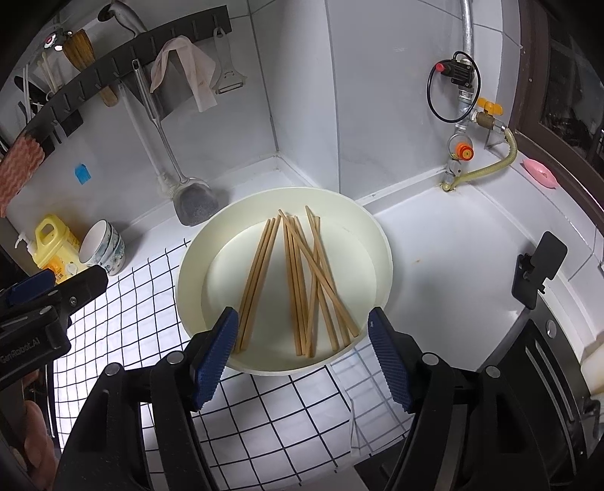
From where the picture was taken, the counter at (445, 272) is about 0.33 m away.
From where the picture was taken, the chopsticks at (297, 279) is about 0.33 m away.
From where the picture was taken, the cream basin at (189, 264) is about 0.31 m away.
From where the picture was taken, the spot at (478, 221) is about 0.38 m away.
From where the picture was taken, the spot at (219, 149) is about 0.46 m away.
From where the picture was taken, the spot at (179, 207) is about 0.42 m away.
